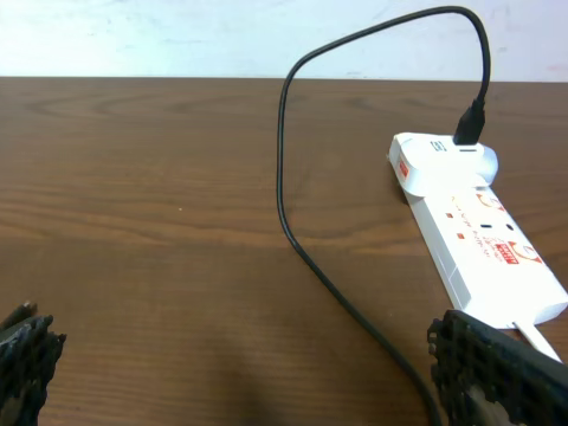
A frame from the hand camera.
- fingertip proximity the black plug or the white adapter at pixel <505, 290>: The white adapter.
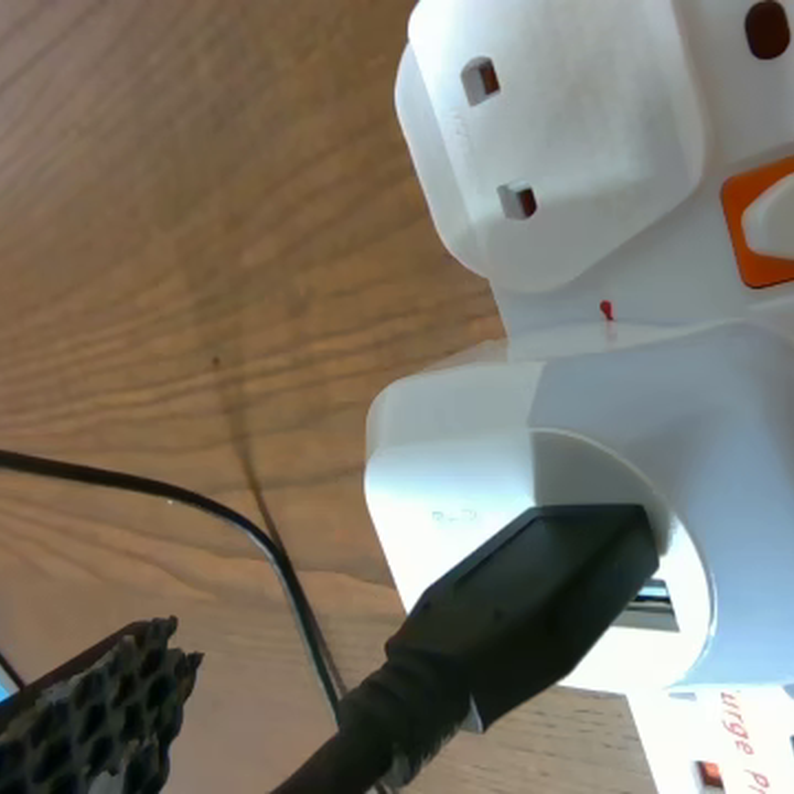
- fingertip proximity the black USB plug or the white adapter at pixel <676, 166>: The black USB plug.
